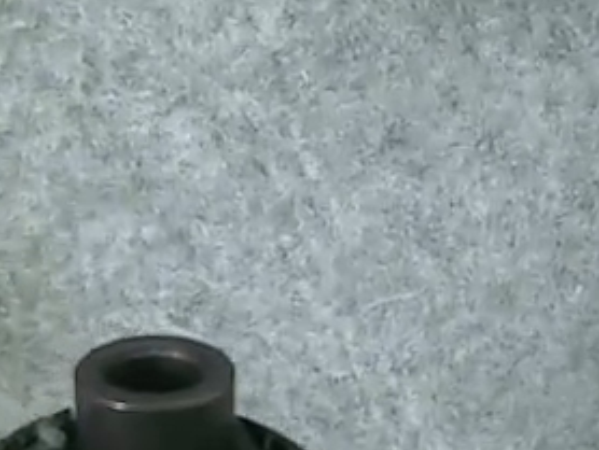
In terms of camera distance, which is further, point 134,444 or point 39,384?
point 39,384

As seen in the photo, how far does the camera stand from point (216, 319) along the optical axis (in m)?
0.25

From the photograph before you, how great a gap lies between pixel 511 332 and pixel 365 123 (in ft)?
0.21

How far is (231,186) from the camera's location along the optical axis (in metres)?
0.24

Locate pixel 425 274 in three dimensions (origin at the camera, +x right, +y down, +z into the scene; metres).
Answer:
(0.031, 0.013, 0.248)

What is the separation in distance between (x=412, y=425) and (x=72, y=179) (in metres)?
0.11

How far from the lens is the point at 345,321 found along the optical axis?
0.25m

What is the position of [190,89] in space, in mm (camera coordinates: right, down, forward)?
(-27, -33, 243)

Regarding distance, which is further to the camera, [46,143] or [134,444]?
[46,143]

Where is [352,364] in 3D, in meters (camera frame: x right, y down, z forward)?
(0.014, 0.036, 0.249)

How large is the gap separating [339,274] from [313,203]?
0.062 ft

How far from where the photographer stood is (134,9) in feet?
0.79

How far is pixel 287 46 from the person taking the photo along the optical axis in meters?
0.24

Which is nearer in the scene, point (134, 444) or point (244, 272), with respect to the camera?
point (134, 444)

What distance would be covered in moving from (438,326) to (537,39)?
0.237ft

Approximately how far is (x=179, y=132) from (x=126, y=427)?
0.445ft

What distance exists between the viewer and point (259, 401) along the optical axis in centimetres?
24.9

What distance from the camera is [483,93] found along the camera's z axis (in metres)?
0.24

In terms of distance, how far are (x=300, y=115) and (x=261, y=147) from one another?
0.040 feet

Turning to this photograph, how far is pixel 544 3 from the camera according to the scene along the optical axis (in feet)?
0.80

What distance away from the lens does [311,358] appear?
249 mm
